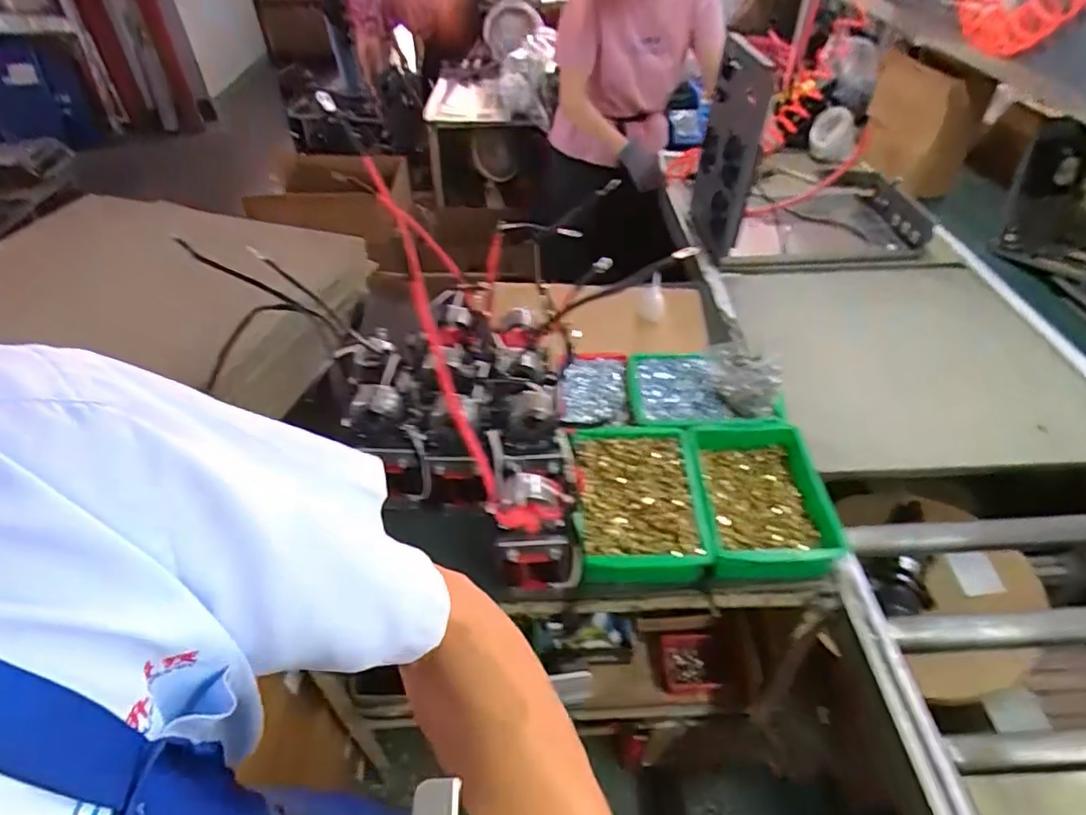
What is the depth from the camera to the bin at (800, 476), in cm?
87.9
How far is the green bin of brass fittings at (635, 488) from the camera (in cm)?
87.1
